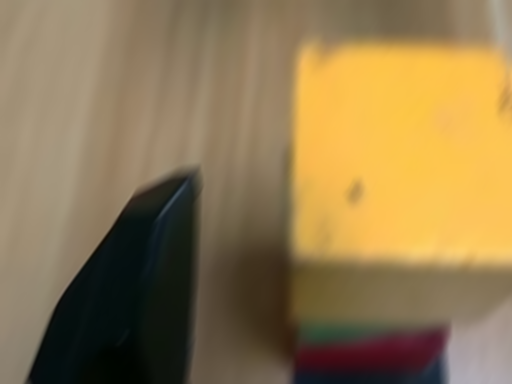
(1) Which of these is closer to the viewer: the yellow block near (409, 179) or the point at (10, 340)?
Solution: yellow block near (409, 179)
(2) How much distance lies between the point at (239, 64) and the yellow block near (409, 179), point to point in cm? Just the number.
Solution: 14.8
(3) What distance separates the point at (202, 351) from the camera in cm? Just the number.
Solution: 20.1
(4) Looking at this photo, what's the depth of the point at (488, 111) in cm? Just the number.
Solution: 11.6
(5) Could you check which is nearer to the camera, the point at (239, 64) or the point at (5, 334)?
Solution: point at (5, 334)
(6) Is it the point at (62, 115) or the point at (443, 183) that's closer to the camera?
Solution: point at (443, 183)
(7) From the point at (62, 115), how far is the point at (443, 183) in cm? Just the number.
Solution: 16.3
